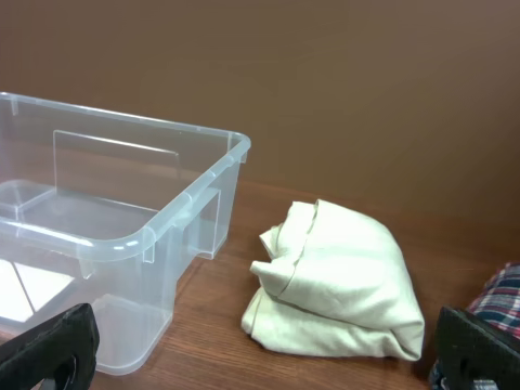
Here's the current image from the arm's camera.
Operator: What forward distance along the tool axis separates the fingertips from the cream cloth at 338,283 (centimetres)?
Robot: 17.8
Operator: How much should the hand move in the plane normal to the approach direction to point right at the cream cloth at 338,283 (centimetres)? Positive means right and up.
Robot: 5.5, -12.9
